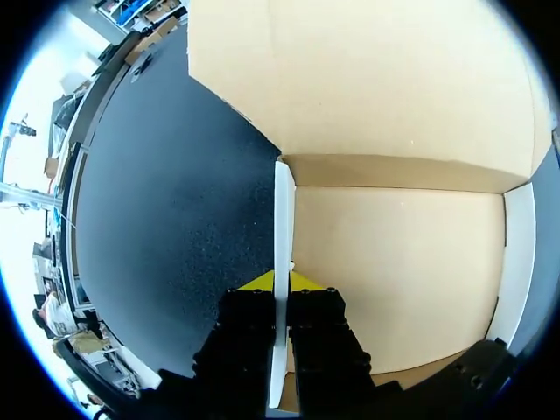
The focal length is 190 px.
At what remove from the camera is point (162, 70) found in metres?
0.196

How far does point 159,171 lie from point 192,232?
0.075 m

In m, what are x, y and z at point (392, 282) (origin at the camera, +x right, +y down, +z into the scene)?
(0.068, 0.047, 0.091)

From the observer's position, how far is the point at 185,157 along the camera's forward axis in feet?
0.452

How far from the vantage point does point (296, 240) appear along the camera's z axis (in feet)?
0.352

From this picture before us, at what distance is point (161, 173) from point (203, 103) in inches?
3.01

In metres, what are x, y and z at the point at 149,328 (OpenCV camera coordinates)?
(-0.141, 0.132, 0.125)

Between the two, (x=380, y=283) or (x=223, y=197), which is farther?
(x=223, y=197)

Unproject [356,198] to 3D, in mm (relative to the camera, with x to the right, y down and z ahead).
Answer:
(44, -4, 102)

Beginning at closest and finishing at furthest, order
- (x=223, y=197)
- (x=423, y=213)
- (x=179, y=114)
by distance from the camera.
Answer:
(x=423, y=213) → (x=223, y=197) → (x=179, y=114)

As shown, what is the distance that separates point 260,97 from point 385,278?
11.5 centimetres

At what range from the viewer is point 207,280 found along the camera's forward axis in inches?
4.54

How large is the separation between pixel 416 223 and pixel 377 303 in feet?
0.181

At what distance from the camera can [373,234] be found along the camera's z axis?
0.319ft

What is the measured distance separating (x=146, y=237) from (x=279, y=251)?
0.442 feet

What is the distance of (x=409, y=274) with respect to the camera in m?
0.089

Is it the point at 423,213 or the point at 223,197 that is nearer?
the point at 423,213

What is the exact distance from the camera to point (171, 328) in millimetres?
118

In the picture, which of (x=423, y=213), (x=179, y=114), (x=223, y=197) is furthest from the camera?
(x=179, y=114)

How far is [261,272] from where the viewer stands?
107 millimetres

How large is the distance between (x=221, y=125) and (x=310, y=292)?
0.132 metres

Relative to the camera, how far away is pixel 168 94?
0.168 m

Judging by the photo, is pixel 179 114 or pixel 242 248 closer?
pixel 242 248
